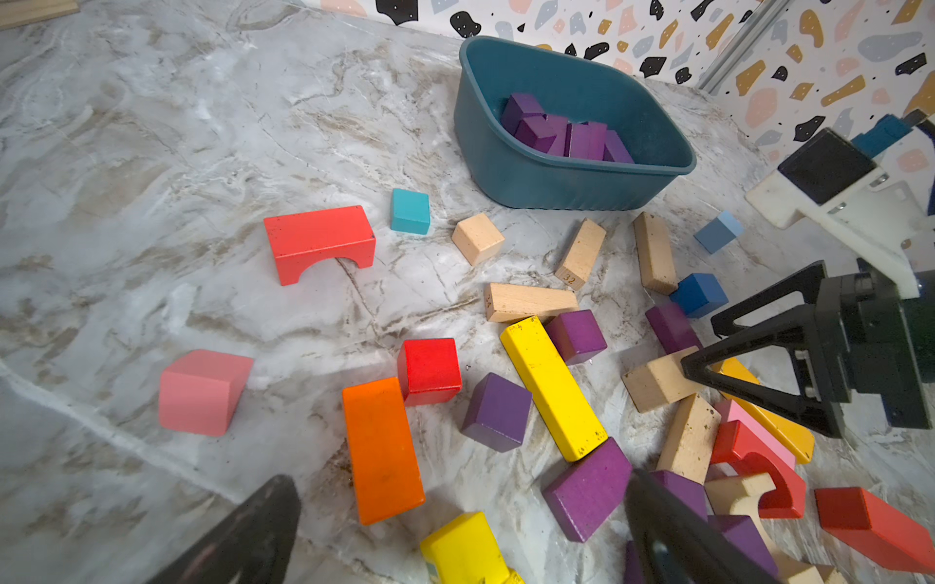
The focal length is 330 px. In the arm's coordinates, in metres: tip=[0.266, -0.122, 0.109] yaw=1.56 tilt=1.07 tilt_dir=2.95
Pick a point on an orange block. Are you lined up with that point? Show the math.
Orange block: pixel (387, 479)
Going straight down, the gripper lands at: (418, 502)
Offset right in the picture ~ -0.015 m
Offset up in the picture ~ 0.008 m
Picture right, in the arm's axes = (cos(yaw), sin(yaw)) = (cos(1.56), sin(1.56)) = (0.011, 1.000)
Picture up, in the arm's axes = (-sin(yaw), cos(yaw)) = (-1.000, 0.011)
Move = offset right * picture right + offset up * picture up = -0.015 * (0.011, 1.000) + 0.008 * (-1.000, 0.011) = (-0.008, -0.015) m
Target = tip + move = (0.266, -0.122) + (-0.008, -0.015) = (0.258, -0.137) m
Distance to move = sqrt((-0.008)**2 + (-0.015)**2) = 0.017 m
Lined up (within 0.02 m)? 0.017 < 0.02, so yes
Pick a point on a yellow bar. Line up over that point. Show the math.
Yellow bar: pixel (563, 406)
Going straight down, the gripper lands at: (418, 502)
Offset right in the picture ~ 0.092 m
Offset up in the picture ~ 0.051 m
Picture right, in the arm's axes = (cos(yaw), sin(yaw)) = (cos(1.56), sin(1.56)) = (0.011, 1.000)
Picture up, in the arm's axes = (-sin(yaw), cos(yaw)) = (-1.000, 0.011)
Move = offset right * picture right + offset up * picture up = 0.092 * (0.011, 1.000) + 0.051 * (-1.000, 0.011) = (-0.050, 0.093) m
Target = tip + move = (0.266, -0.122) + (-0.050, 0.093) = (0.216, -0.029) m
Distance to move = sqrt((-0.050)**2 + 0.093**2) = 0.106 m
Lined up before the move (within 0.02 m)? 0.106 >= 0.02, so no
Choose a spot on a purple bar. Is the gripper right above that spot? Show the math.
Purple bar: pixel (586, 493)
Going straight down, the gripper lands at: (418, 502)
Offset right in the picture ~ 0.100 m
Offset up in the picture ~ 0.006 m
Picture right, in the arm's axes = (cos(yaw), sin(yaw)) = (cos(1.56), sin(1.56)) = (0.011, 1.000)
Picture up, in the arm's axes = (-sin(yaw), cos(yaw)) = (-1.000, 0.011)
Move = offset right * picture right + offset up * picture up = 0.100 * (0.011, 1.000) + 0.006 * (-1.000, 0.011) = (-0.005, 0.100) m
Target = tip + move = (0.266, -0.122) + (-0.005, 0.100) = (0.261, -0.022) m
Distance to move = sqrt((-0.005)**2 + 0.100**2) = 0.100 m
Lined up (within 0.02 m)? 0.100 >= 0.02, so no
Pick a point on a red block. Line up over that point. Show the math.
Red block: pixel (316, 236)
Going straight down, the gripper lands at: (418, 502)
Offset right in the picture ~ -0.070 m
Offset up in the picture ~ 0.125 m
Picture right, in the arm's axes = (cos(yaw), sin(yaw)) = (cos(1.56), sin(1.56)) = (0.011, 1.000)
Picture up, in the arm's axes = (-sin(yaw), cos(yaw)) = (-1.000, 0.011)
Move = offset right * picture right + offset up * picture up = -0.070 * (0.011, 1.000) + 0.125 * (-1.000, 0.011) = (-0.126, -0.069) m
Target = tip + move = (0.266, -0.122) + (-0.126, -0.069) = (0.140, -0.191) m
Distance to move = sqrt((-0.126)**2 + (-0.069)**2) = 0.144 m
Lined up before the move (within 0.02 m)? 0.144 >= 0.02, so no
